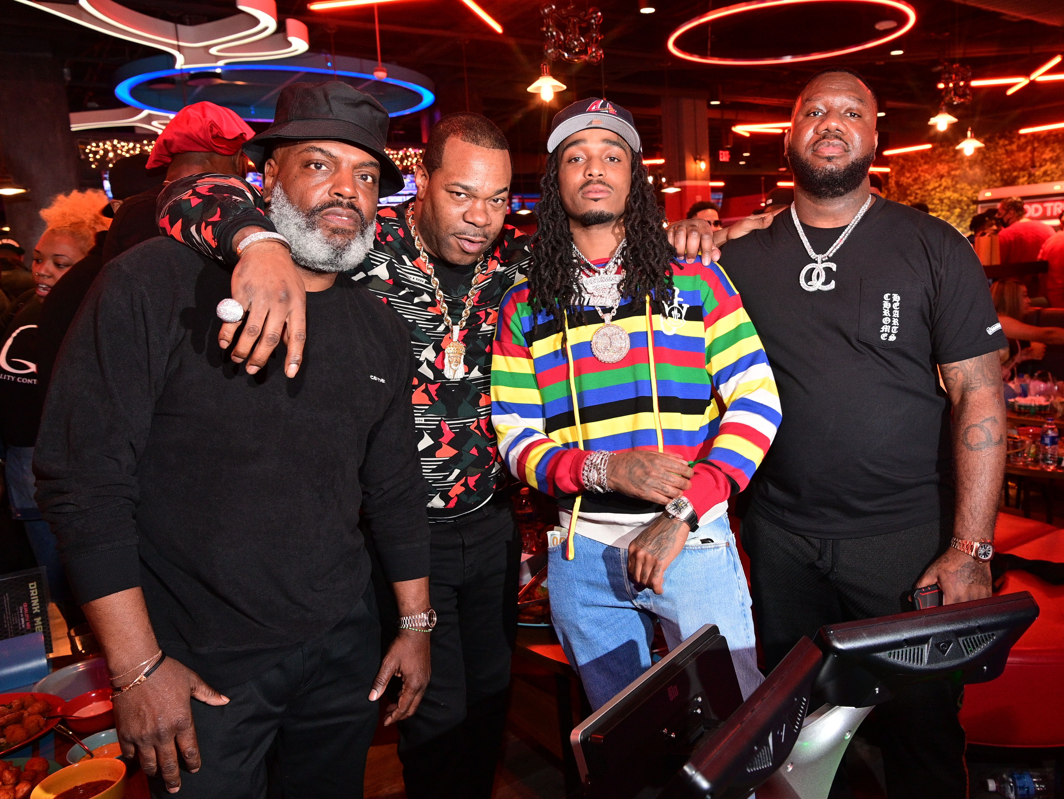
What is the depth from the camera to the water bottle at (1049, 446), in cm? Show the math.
Opposite edges: (1051, 417), (1047, 469)
Physical size parallel to the image plane: about 30.2 cm
Apparent size = sqrt((1051 - 1047)^2 + (469 - 417)^2) = 52 px
Focal length: about 730 px
Distance = focal length * physical size / apparent size = 730 * 30.2 / 52 = 424.0 cm
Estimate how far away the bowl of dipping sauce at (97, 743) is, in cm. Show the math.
Opposite edges: (67, 753), (118, 742)
Physical size parallel to the image plane: about 13.4 cm
Apparent size = sqrt((118 - 67)^2 + (753 - 742)^2) = 52 px
Distance = focal length * physical size / apparent size = 730 * 13.4 / 52 = 188.1 cm
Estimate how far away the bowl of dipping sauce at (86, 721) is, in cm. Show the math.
Opposite edges: (59, 722), (114, 722)
Physical size parallel to the image plane: about 15.1 cm
Apparent size = 114 - 59 = 55 px
Distance = focal length * physical size / apparent size = 730 * 15.1 / 55 = 200.4 cm
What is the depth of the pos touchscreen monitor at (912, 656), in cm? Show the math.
Opposite edges: (815, 643), (1038, 606)
Physical size parallel to the image plane: about 30.6 cm
Apparent size = sqrt((1038 - 815)^2 + (643 - 606)^2) = 226 px
Distance = focal length * physical size / apparent size = 730 * 30.6 / 226 = 98.8 cm
